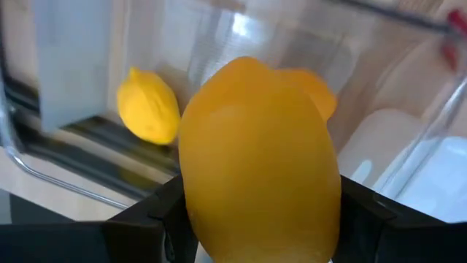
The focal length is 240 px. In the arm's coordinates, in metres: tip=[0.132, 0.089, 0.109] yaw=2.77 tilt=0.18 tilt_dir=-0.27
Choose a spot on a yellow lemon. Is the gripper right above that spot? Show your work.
Yellow lemon: at (149, 115)
Where the gripper would land: (257, 175)
Offset right in the picture: about -0.098 m
Offset up in the picture: about 0.001 m
Picture right, in the arm's axes = (cos(yaw), sin(yaw)) = (cos(2.77), sin(2.77)) = (-0.932, 0.363)
Picture up, in the arm's axes = (-sin(yaw), cos(yaw)) = (-0.363, -0.932)
Move = offset right * picture right + offset up * picture up = -0.098 * (-0.932, 0.363) + 0.001 * (-0.363, -0.932) = (0.091, -0.037) m
Goal = tip + move = (0.132, 0.089) + (0.091, -0.037) = (0.223, 0.052) m
Distance to move = sqrt(0.091^2 + (-0.037)^2) = 0.098 m
Lined up (within 0.02 m)? 0.098 >= 0.02, so no
